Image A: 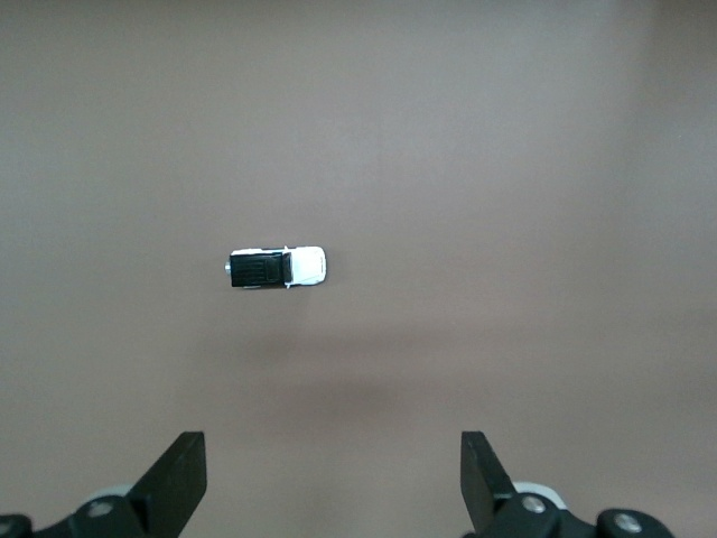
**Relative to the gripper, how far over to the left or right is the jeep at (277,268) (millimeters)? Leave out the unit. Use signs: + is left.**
+102

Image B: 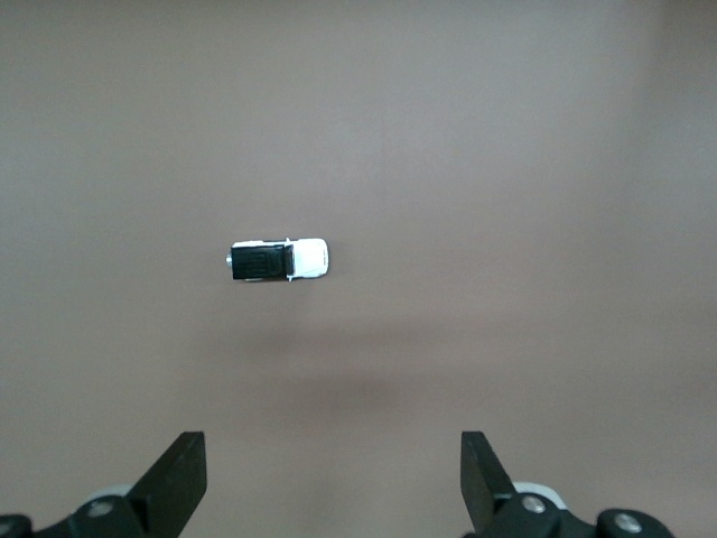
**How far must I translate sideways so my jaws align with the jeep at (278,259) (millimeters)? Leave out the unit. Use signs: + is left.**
+99

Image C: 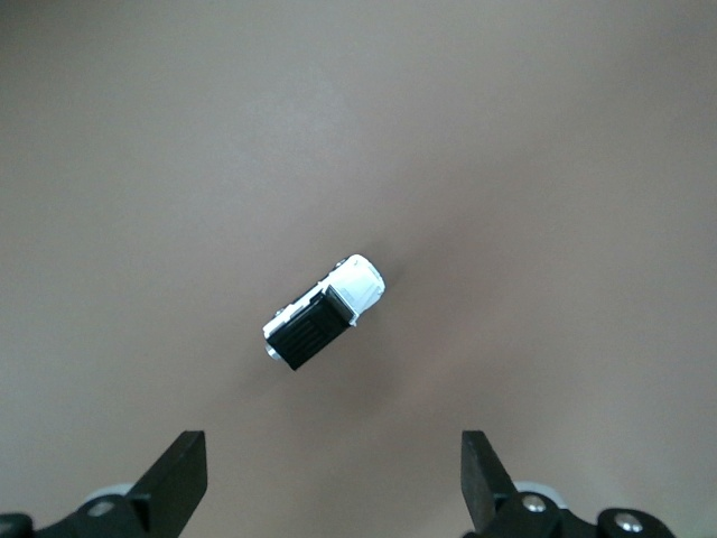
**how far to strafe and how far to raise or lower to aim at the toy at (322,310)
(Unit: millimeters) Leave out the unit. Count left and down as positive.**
[+27, -6]

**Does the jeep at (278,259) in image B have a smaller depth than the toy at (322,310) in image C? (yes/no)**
No

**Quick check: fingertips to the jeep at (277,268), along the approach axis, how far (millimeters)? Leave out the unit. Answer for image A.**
413

